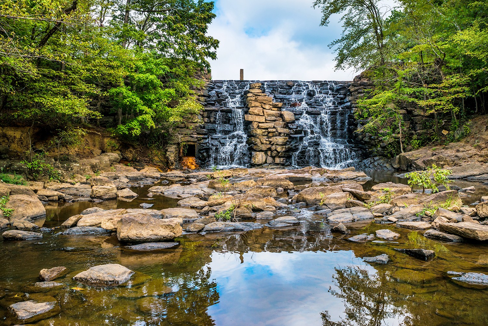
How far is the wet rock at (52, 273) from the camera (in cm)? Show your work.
Endpoints: (39, 272), (65, 268)
Actual span ≈ 33.8 cm
Apparent span = sqrt((65 - 39)^2 + (272 - 268)^2) = 26 px
Focal length ≈ 260 px
Depth = focal length * actual span / apparent span = 260 * 33.8 / 26 = 338.0 cm
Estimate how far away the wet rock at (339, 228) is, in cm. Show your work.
Endpoints: (331, 228), (349, 232)
Actual span ≈ 35.6 cm
Apparent span = sqrt((349 - 331)^2 + (232 - 228)^2) = 18 px
Depth = focal length * actual span / apparent span = 260 * 35.6 / 18 = 514.2 cm
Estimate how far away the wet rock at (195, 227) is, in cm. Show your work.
Endpoints: (186, 227), (203, 227)
Actual span ≈ 35.4 cm
Apparent span = 203 - 186 = 17 px
Depth = focal length * actual span / apparent span = 260 * 35.4 / 17 = 541.4 cm
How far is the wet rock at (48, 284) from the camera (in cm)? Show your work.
Endpoints: (34, 285), (62, 283)
Actual span ≈ 33.5 cm
Apparent span = sqrt((62 - 34)^2 + (285 - 283)^2) = 28 px
Depth = focal length * actual span / apparent span = 260 * 33.5 / 28 = 311.1 cm
